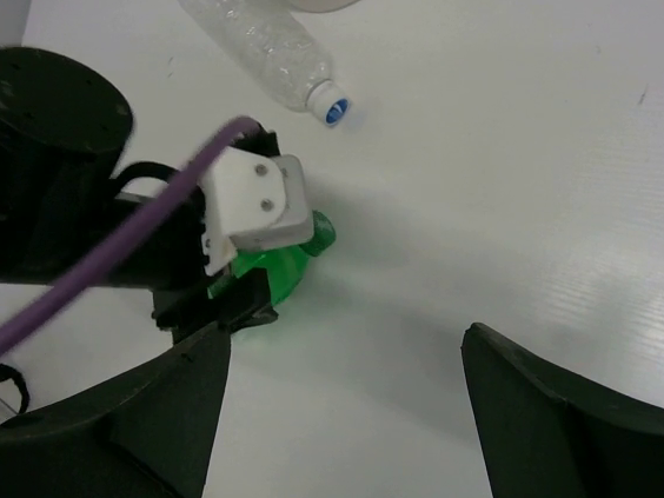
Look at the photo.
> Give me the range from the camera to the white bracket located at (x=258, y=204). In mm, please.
228
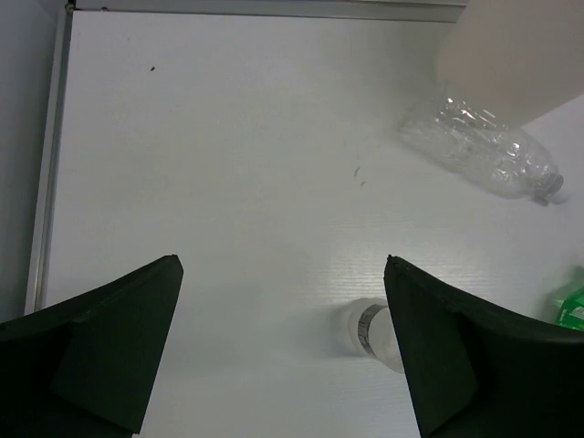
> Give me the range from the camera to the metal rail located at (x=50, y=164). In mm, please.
411
